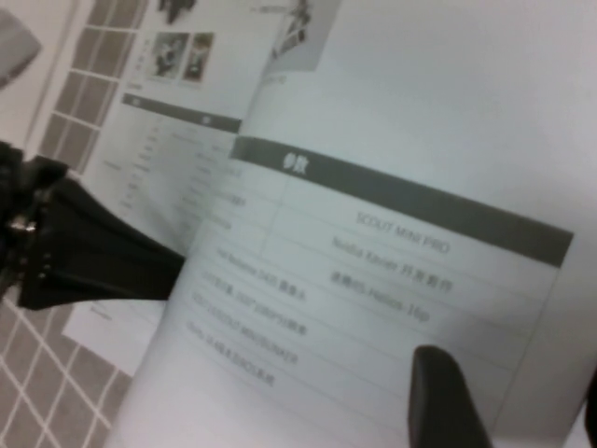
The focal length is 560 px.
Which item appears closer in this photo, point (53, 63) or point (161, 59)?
point (161, 59)

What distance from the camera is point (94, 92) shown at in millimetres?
436

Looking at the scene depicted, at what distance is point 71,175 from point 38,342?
0.122 metres

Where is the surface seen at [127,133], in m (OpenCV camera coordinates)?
(-0.112, -0.068, 0.377)

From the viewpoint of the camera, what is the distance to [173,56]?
0.355 metres

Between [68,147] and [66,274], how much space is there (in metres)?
0.216

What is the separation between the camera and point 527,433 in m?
0.132

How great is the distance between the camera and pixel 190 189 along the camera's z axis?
308 millimetres

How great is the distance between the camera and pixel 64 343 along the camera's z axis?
37.2 cm

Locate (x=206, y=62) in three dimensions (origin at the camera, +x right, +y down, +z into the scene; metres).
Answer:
(-0.052, -0.100, 0.328)

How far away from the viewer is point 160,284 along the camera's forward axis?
0.894ft

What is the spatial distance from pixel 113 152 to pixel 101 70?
0.093m

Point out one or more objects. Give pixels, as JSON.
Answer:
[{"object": "page", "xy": [392, 232]}]

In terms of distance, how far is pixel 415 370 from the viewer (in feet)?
0.350

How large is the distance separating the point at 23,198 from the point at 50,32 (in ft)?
1.169

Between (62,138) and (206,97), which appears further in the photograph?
(62,138)

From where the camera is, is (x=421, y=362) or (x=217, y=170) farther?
(x=217, y=170)

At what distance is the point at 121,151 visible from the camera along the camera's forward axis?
0.375 meters
